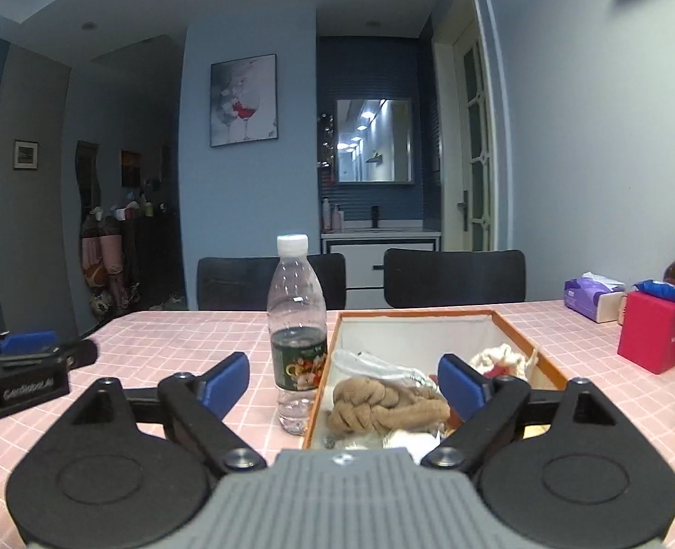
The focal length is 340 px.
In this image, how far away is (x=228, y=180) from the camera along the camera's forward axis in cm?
207.3

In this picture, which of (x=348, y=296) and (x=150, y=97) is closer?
(x=348, y=296)

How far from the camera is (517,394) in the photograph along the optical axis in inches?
3.25

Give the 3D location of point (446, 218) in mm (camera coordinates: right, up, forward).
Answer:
(688, 357, 2114)

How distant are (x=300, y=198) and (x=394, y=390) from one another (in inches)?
75.06

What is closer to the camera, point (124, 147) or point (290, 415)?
point (290, 415)

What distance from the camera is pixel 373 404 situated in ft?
0.94

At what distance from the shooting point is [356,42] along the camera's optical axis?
236.7cm

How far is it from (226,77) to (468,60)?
1.52 metres

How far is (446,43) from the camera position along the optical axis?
1864 mm

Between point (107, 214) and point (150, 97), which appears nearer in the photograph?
point (107, 214)

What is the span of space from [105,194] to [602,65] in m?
3.65

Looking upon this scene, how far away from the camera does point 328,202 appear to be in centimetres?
263.3

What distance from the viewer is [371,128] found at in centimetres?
253.8

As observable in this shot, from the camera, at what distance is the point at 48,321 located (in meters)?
1.97

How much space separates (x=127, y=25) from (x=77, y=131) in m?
1.05

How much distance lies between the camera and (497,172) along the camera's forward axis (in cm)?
130.4

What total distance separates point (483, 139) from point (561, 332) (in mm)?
1405

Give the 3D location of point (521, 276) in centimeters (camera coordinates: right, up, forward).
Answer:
(51.6, -0.4, 88.3)

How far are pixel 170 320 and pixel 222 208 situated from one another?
146.4cm

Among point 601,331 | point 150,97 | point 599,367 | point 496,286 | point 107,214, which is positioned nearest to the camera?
point 599,367

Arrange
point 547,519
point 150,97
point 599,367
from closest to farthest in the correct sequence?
point 547,519 < point 599,367 < point 150,97

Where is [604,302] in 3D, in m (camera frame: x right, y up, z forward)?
(0.611, -0.065, 0.623)
